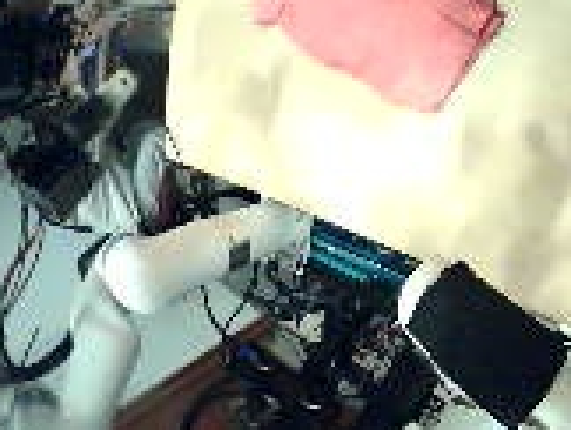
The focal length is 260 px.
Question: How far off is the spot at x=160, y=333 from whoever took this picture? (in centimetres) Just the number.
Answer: 166.0

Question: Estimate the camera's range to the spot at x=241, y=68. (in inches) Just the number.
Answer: 18.2

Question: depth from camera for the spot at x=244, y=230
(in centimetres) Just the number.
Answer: 42.6

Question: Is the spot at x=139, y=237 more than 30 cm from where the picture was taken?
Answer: Yes.

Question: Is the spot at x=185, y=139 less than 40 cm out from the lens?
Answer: No.

